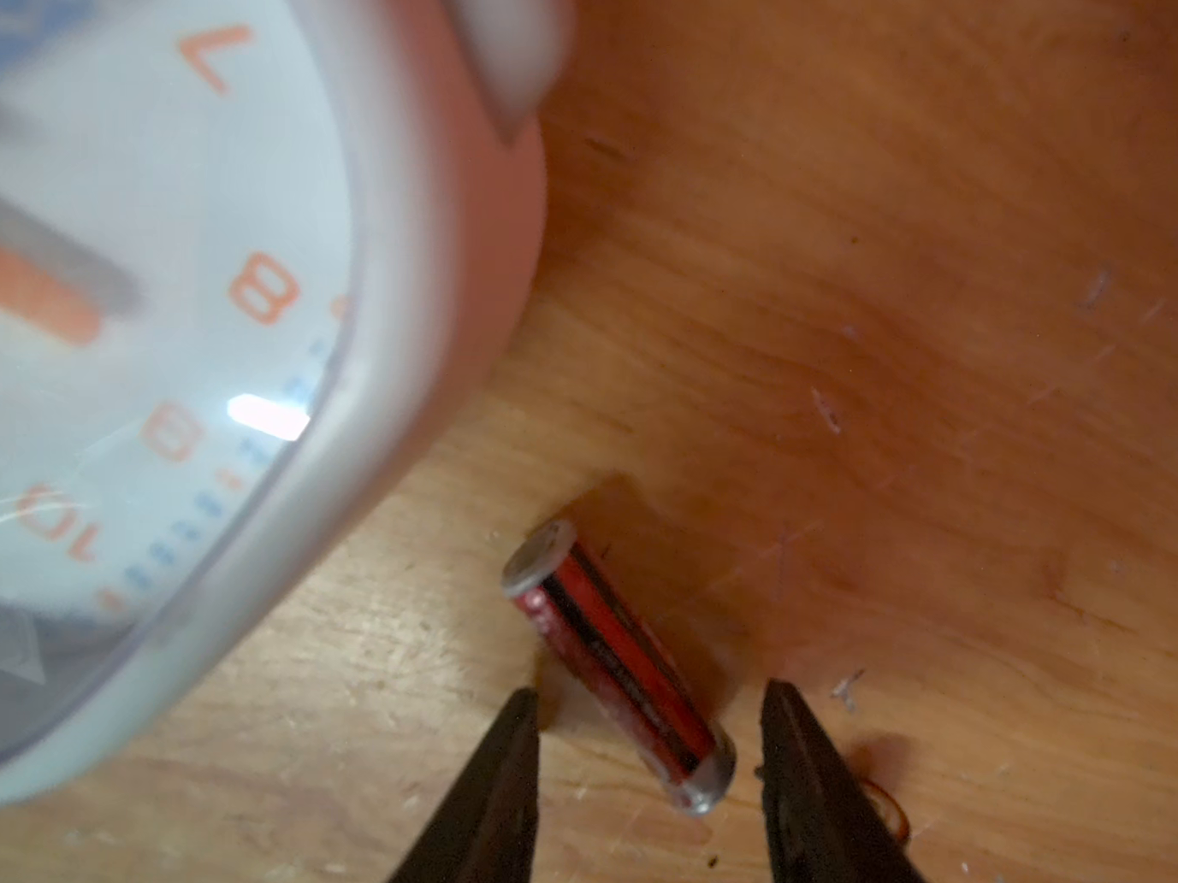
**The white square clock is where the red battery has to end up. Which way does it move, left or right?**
left

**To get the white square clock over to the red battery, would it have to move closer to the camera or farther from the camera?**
farther

